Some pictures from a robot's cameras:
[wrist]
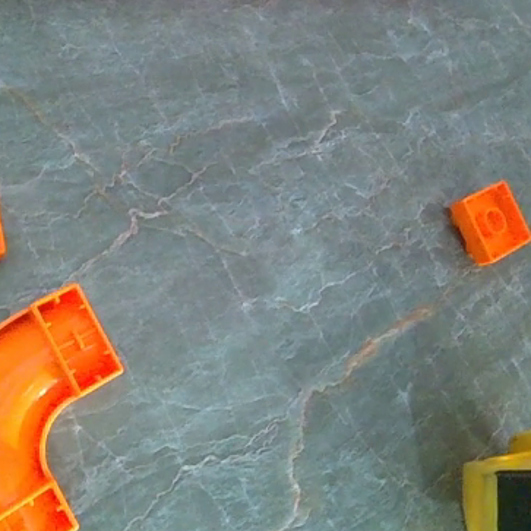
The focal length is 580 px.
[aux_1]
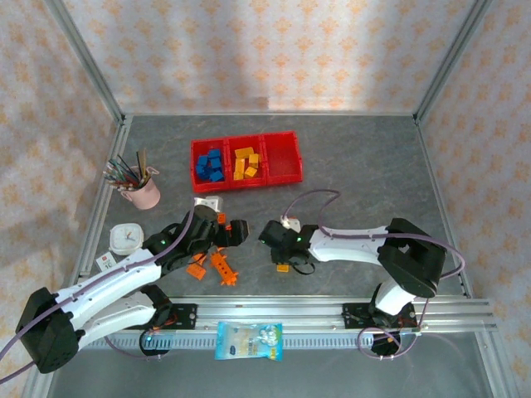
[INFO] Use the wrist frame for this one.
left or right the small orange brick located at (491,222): right
